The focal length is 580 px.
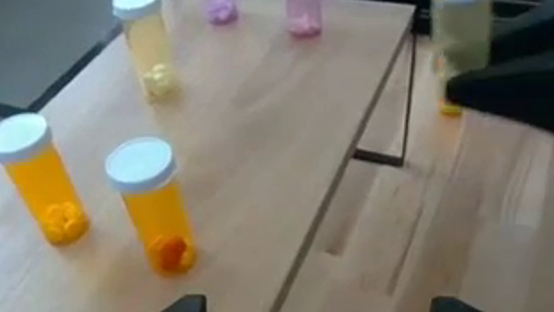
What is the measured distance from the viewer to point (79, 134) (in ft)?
1.120

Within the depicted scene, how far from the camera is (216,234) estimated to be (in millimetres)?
270

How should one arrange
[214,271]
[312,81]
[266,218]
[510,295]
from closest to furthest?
[214,271], [266,218], [312,81], [510,295]

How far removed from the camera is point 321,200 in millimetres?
282

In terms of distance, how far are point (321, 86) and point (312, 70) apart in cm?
1.7

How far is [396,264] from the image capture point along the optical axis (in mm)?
422

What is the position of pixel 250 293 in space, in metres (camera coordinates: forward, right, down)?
(0.243, -0.012, 0.059)

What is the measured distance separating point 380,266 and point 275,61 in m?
0.167

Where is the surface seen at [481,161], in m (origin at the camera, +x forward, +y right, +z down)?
(0.494, 0.175, 0.005)

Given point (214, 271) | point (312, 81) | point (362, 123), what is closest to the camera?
point (214, 271)

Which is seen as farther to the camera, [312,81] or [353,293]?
[353,293]

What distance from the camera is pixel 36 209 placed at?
26.6 centimetres

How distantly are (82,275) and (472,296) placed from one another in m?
0.266

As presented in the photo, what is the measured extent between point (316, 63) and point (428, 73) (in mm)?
259

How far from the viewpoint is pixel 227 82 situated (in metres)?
0.365

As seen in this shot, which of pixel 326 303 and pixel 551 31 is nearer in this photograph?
pixel 551 31

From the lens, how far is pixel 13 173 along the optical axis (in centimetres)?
24.9

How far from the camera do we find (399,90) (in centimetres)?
57.8

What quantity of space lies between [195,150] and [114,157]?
0.092 m

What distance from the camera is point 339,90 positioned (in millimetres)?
349

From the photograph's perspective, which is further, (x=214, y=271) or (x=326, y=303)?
(x=326, y=303)

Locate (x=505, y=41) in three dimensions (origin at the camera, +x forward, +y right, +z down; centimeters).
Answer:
(28.2, 10.8, -5.4)

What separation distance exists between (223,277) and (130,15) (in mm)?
160
